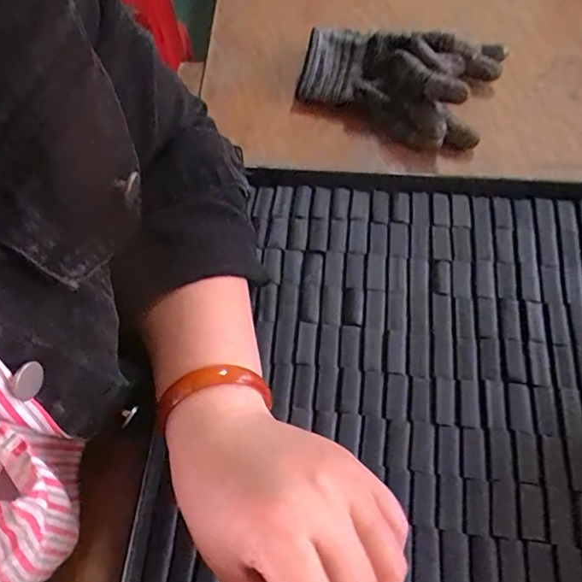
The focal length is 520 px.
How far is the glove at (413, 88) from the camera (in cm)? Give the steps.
Endpoints: (311, 30), (500, 75)
True span ≈ 17.2 cm
Span in the image = √((500 − 311)² + (75 − 30)²) = 194 px
Depth = focal length × true span ÷ span in the image = 520 × 17.2 ÷ 194 = 46.1 cm
